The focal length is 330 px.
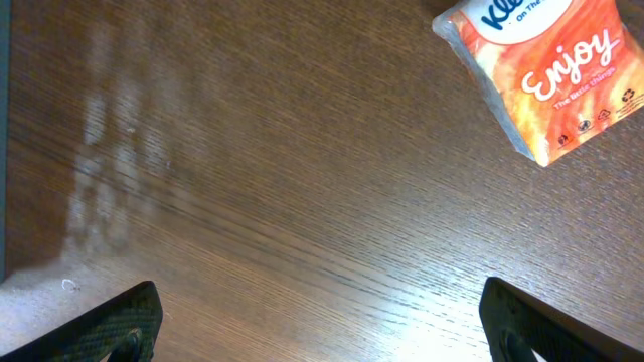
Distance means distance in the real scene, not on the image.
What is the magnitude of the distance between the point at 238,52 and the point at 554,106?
14.1 cm

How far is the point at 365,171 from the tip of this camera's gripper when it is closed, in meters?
0.093

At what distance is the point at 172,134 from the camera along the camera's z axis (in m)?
0.185

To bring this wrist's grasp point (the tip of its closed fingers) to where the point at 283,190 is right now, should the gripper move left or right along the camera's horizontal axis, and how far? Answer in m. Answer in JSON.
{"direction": "left", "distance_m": 0.022}

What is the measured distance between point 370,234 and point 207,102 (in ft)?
0.383

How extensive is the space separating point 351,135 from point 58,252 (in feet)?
0.732

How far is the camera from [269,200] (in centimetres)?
19.0

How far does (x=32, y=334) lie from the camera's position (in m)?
0.264

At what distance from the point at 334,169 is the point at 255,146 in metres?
0.046

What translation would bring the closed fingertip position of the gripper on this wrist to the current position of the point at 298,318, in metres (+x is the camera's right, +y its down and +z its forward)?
(-0.015, 0.058, 0.123)

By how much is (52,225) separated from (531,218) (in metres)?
0.300

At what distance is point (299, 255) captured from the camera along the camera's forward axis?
0.201 metres

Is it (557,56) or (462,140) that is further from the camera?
(462,140)

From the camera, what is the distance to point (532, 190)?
0.167m

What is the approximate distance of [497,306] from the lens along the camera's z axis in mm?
87

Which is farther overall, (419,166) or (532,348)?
(419,166)

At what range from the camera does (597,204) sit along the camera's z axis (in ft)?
0.540

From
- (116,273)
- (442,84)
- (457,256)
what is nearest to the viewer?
(442,84)

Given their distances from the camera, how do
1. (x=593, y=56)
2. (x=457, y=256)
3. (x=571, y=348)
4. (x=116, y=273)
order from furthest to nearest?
(x=116, y=273) > (x=457, y=256) > (x=593, y=56) > (x=571, y=348)

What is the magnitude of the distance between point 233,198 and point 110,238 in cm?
9.8

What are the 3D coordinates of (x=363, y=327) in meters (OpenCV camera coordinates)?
(0.027, 0.095, 0.213)

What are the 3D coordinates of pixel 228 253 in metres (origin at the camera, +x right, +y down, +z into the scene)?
(-0.060, 0.046, 0.208)

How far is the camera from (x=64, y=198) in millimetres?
212

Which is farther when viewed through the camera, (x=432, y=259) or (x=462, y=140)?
(x=432, y=259)

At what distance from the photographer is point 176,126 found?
0.183 metres

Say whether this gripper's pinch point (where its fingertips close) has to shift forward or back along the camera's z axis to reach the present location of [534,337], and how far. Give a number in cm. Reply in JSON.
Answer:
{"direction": "back", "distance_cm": 2.3}

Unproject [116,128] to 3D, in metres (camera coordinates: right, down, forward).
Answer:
(-0.120, -0.031, 0.189)
